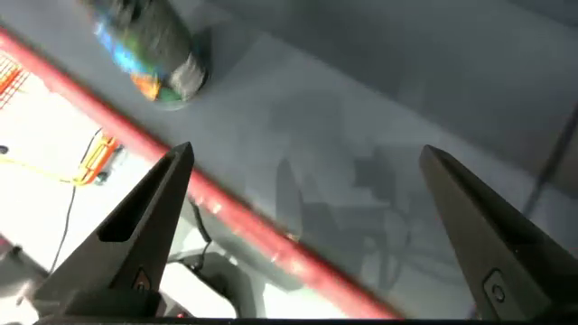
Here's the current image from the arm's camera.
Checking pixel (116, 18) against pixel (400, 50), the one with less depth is pixel (116, 18).
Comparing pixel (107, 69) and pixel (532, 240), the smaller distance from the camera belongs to pixel (532, 240).
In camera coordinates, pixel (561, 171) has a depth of 23.3 centimeters.
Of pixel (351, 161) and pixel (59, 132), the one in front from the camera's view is pixel (351, 161).
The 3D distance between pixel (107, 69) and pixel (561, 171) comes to 42.1 centimeters.
